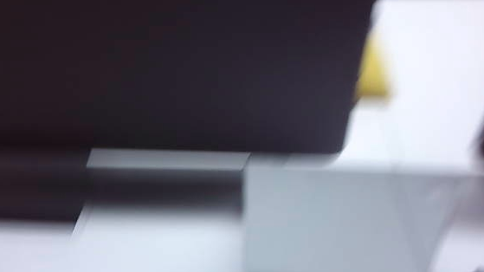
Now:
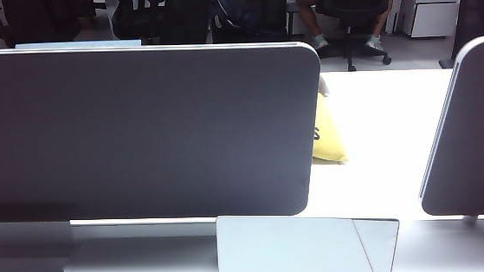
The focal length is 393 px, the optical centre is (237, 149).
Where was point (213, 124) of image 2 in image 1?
[243, 56]
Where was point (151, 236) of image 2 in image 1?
[173, 178]
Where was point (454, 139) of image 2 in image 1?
out of view
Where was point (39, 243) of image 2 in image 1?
[59, 180]
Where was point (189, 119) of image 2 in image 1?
[215, 49]
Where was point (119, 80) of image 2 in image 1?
[137, 1]
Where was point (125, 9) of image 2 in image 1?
out of view
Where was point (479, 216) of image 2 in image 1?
out of view
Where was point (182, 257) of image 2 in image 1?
[206, 201]
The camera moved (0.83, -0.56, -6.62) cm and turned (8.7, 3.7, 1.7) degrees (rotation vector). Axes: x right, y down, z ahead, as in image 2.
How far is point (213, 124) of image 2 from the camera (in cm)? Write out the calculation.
Match in image 1: (243, 56)
Lens distortion: small
With the camera's turn undone = (243, 56) rotated by (-8.7, -3.7, -1.7) degrees = (216, 117)
Disparity in y = 117 - 124 = -7 px, too small to triangulate
Depth ~ 63.3 cm
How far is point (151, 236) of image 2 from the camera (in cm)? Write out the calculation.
Match in image 1: (173, 178)
Lens distortion: small
With the camera's turn undone = (173, 178) rotated by (-8.7, -3.7, -1.7) degrees = (147, 242)
Disparity in y = 242 - 236 = 6 px, too small to triangulate
Depth ~ 73.1 cm
